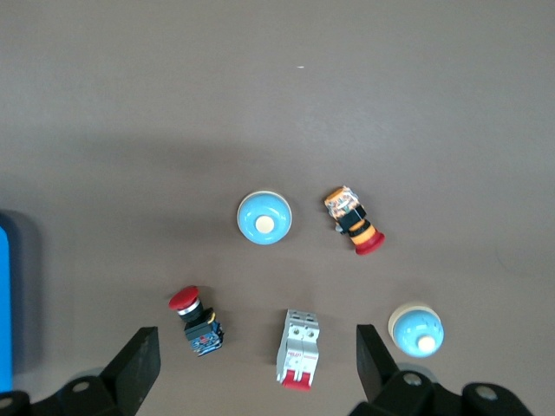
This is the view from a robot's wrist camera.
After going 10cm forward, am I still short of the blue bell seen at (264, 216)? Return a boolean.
true
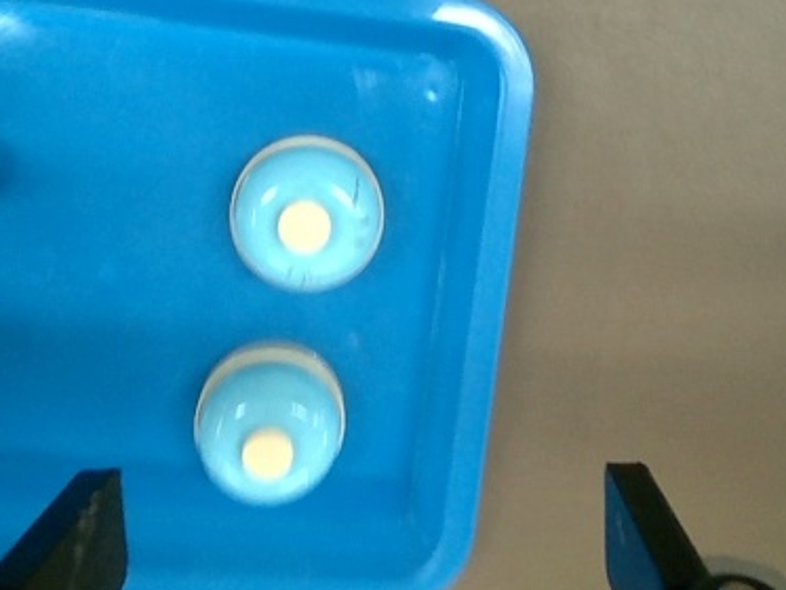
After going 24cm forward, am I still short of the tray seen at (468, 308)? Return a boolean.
false
